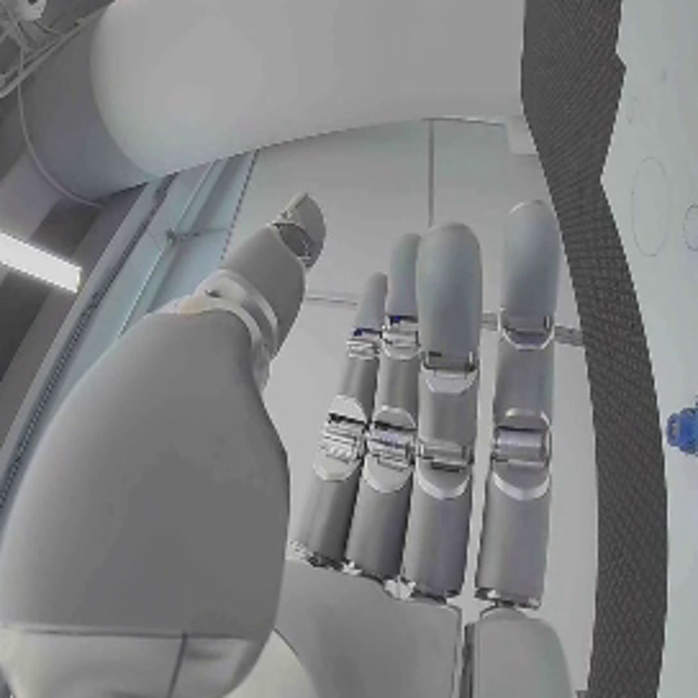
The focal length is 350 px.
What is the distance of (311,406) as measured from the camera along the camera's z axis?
110.6cm

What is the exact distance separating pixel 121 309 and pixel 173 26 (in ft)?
4.599

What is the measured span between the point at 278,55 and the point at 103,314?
1.527 metres

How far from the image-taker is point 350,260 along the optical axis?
1.368m

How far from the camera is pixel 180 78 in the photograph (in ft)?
3.693

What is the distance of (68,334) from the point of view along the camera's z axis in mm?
1437

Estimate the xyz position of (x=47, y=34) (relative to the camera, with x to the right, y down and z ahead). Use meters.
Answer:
(-1.537, -1.430, 1.121)

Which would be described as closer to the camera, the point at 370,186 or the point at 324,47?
the point at 324,47

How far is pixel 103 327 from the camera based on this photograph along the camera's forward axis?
1.703 m

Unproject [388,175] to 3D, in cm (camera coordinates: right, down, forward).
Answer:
(20.0, -64.4, 156.7)

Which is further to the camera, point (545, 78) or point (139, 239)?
point (139, 239)

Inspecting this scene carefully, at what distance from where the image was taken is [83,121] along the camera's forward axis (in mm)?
1225

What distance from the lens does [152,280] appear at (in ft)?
6.725

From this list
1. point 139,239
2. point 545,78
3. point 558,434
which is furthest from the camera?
point 139,239

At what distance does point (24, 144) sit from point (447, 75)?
2063 millimetres

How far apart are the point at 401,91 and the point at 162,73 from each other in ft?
3.073

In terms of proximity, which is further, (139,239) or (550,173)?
(139,239)

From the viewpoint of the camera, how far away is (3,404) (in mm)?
1183

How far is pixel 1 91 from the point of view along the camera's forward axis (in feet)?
3.098

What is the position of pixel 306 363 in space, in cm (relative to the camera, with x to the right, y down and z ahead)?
(-14.4, 3.8, 118.1)

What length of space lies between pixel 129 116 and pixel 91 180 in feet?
1.773

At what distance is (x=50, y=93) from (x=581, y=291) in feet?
6.921

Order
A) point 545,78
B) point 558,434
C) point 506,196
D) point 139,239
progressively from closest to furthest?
point 545,78 < point 558,434 < point 506,196 < point 139,239
